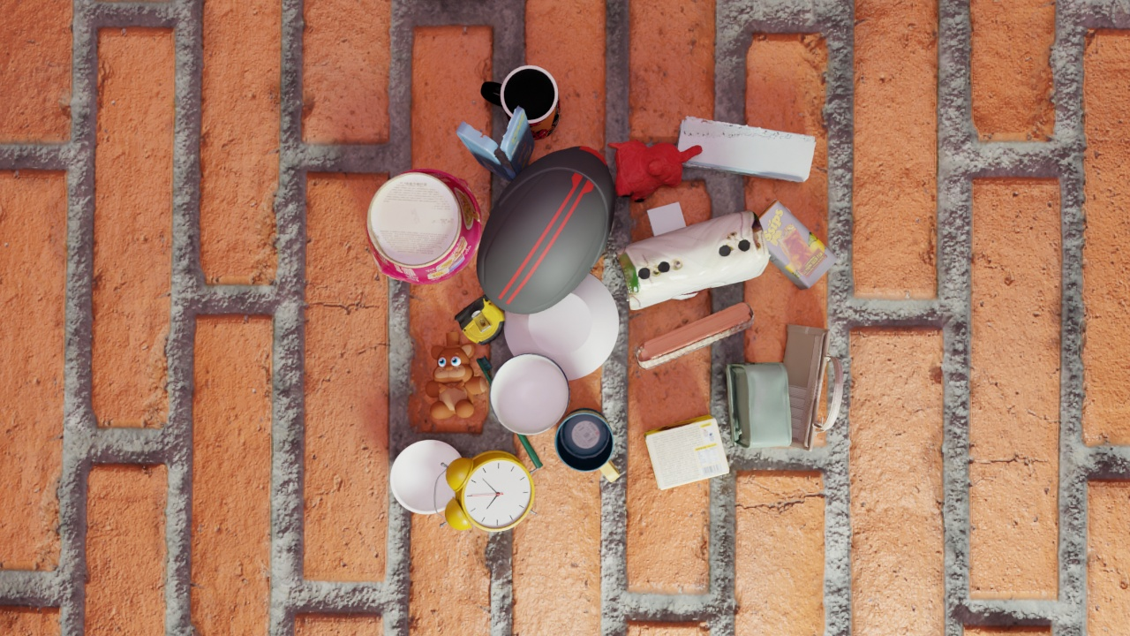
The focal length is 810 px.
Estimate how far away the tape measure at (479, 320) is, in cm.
121.1
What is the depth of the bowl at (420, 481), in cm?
120.4
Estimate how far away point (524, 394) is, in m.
1.16
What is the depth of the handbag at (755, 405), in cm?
116.0
